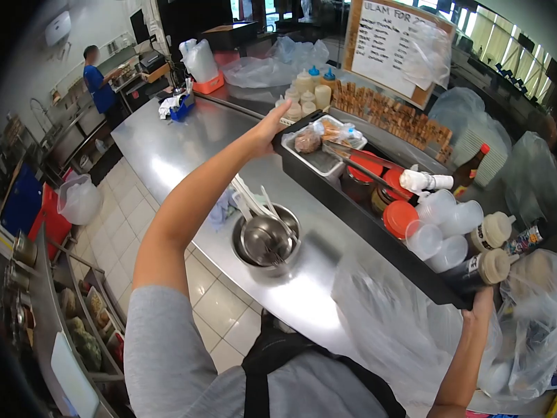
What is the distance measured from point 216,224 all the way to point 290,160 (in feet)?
1.218

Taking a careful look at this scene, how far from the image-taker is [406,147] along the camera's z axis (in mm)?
642

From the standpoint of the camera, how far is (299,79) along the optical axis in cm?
70.7

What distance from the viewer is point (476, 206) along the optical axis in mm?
229

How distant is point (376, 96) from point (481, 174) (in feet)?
2.017

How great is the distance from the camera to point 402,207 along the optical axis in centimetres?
31.3

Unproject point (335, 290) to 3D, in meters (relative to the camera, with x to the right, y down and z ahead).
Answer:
(0.147, 0.216, 0.523)

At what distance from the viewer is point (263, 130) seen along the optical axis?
348 millimetres

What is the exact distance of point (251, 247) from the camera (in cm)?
56.9

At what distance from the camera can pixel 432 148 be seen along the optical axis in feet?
1.818

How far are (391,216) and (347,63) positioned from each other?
565 mm

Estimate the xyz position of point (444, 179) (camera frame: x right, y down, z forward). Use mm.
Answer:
(308, -57, 309)

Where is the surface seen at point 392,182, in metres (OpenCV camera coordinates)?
(0.198, -0.047, 0.332)

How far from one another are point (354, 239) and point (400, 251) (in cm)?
19.5

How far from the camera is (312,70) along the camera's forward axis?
2.358 ft

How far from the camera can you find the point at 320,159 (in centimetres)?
37.5

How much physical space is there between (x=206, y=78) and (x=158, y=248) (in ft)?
3.936

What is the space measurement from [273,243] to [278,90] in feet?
3.337
